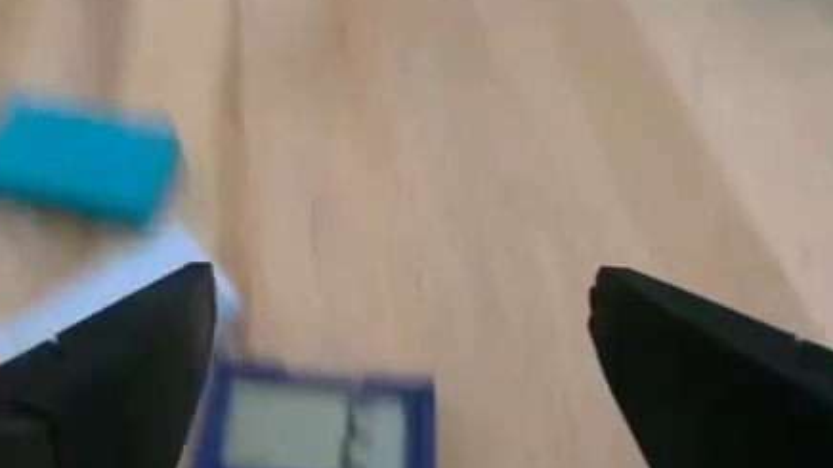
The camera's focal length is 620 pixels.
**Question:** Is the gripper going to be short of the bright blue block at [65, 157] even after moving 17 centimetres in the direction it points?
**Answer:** no

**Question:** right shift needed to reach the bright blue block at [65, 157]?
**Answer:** no

